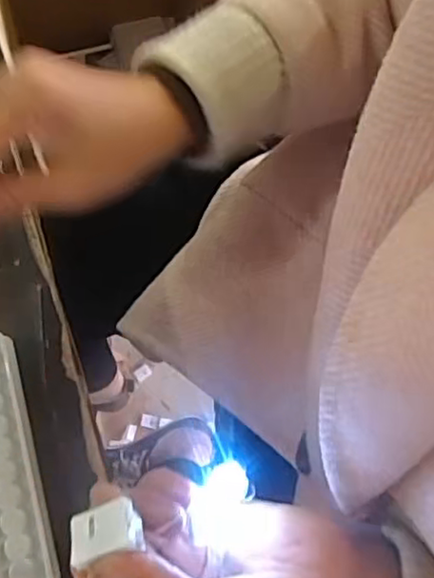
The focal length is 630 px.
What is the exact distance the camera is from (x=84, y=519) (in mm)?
250

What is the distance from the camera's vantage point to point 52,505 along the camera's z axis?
0.33 m

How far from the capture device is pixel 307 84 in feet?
1.15

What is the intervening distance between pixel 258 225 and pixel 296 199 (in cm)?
3.0

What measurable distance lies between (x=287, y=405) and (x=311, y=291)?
76 millimetres

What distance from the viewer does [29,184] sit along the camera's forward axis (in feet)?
0.95

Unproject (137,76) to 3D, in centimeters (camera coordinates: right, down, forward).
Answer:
(-4.1, -10.9, 31.5)

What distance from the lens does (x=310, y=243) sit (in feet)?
1.42

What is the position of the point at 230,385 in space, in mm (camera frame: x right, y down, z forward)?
(6, 61, 417)

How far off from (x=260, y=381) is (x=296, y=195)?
0.13 m

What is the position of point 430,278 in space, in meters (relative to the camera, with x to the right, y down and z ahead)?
(0.066, -0.004, 0.216)

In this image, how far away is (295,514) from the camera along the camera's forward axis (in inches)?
11.33

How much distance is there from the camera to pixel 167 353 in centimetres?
43.1

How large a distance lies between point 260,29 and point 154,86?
6.3 cm

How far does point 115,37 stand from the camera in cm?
111.2

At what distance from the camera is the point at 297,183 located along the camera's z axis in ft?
1.43
